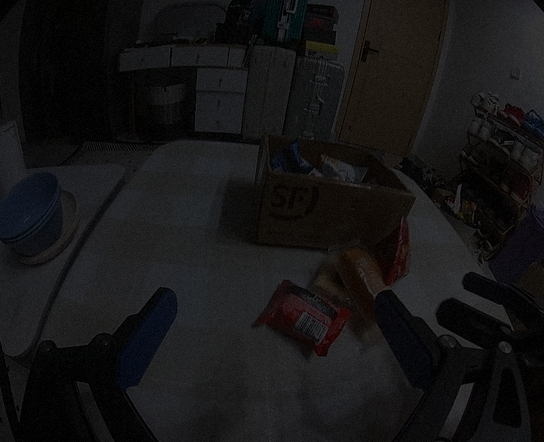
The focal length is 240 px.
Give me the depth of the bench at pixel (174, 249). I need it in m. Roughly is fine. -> About 0.30 m.
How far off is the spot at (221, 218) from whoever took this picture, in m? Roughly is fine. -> About 0.37 m.
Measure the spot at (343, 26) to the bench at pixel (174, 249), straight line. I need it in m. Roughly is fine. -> About 2.41 m.
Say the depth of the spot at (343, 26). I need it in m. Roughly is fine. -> About 1.59 m.
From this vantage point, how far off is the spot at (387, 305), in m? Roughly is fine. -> About 0.09 m.
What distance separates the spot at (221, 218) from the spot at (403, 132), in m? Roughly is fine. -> About 2.94 m.
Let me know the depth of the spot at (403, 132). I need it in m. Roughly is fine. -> About 2.48 m.
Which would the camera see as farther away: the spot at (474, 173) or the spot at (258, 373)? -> The spot at (474, 173).
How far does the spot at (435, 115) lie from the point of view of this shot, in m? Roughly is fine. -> About 2.22 m.
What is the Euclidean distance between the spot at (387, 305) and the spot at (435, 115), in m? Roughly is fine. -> About 3.22 m.
